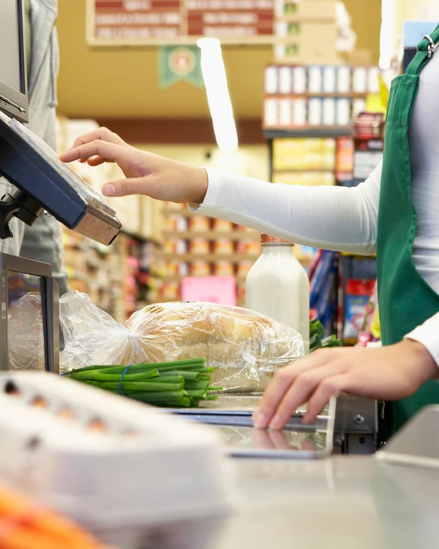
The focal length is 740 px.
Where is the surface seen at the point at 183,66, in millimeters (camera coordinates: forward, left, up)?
(6863, 337, 1917)

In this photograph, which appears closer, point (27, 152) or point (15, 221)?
point (27, 152)

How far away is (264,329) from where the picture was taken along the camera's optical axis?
59.0 inches

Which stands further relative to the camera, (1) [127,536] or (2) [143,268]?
(2) [143,268]

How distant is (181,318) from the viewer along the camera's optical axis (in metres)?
1.46

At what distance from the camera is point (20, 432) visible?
0.40 m

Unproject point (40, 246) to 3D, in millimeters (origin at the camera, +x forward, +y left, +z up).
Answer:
(2002, 482, 76)

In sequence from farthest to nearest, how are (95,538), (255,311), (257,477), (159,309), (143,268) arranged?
(143,268) → (255,311) → (159,309) → (257,477) → (95,538)

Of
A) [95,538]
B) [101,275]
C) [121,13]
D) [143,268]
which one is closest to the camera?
[95,538]

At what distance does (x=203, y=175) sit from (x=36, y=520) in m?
1.16

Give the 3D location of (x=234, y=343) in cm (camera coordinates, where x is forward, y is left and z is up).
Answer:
(146, -3, -14)

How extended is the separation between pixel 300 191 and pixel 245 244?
333 inches

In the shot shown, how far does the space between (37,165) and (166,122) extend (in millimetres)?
11750

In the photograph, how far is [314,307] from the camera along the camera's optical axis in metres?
3.23

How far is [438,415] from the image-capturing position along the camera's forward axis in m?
0.73

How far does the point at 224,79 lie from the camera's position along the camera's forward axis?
8172mm

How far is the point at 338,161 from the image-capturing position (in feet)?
20.9

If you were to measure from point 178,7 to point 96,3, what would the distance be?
2.16 ft

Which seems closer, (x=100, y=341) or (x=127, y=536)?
(x=127, y=536)

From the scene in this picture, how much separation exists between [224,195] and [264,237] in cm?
38

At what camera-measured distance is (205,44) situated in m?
6.49

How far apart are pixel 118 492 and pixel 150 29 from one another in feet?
19.9

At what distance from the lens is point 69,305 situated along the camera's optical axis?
150 cm
